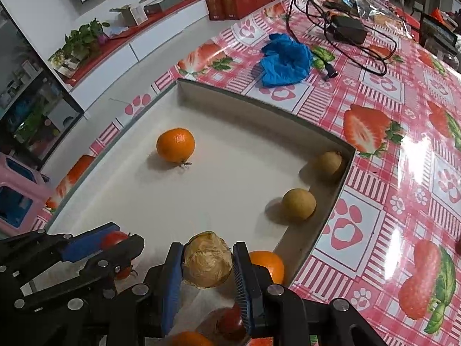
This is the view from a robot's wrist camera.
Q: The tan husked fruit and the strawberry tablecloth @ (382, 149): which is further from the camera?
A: the strawberry tablecloth
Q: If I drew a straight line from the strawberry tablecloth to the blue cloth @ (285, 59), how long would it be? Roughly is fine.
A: approximately 18 cm
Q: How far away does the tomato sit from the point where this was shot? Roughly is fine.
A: approximately 13 cm
